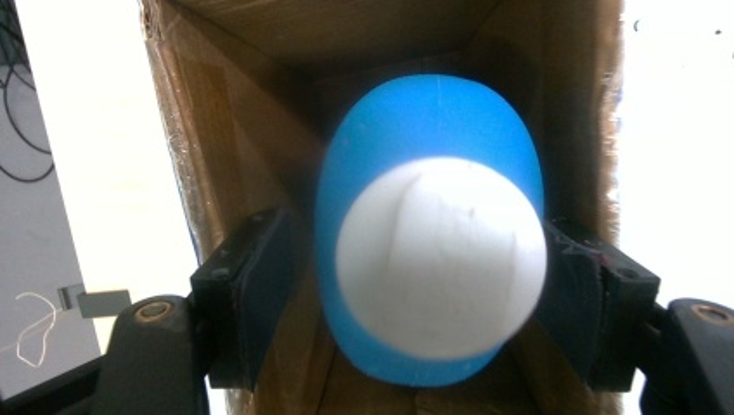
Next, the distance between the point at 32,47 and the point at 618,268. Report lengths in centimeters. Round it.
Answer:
36cm
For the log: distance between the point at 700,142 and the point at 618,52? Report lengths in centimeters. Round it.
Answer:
22cm
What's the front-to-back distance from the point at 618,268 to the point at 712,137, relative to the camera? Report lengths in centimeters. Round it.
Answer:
17cm
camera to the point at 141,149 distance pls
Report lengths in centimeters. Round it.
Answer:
27cm
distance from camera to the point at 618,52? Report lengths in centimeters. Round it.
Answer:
8cm
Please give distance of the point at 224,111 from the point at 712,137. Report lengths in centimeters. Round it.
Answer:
28cm
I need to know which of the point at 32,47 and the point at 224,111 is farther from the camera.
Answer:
The point at 32,47
